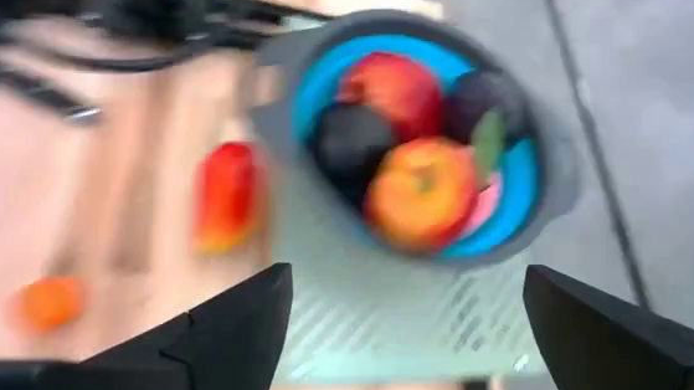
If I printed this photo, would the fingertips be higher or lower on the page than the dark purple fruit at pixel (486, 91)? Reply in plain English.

The fingertips are lower in the photo.

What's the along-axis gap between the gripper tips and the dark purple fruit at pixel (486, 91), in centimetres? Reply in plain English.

The along-axis distance from the fingertips to the dark purple fruit at pixel (486, 91) works out to 19.6 centimetres.

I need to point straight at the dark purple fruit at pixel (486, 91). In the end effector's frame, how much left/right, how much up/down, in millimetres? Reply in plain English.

Aligning the claw with the dark purple fruit at pixel (486, 91) in the gripper's frame takes 68 millimetres to the right and 36 millimetres up.

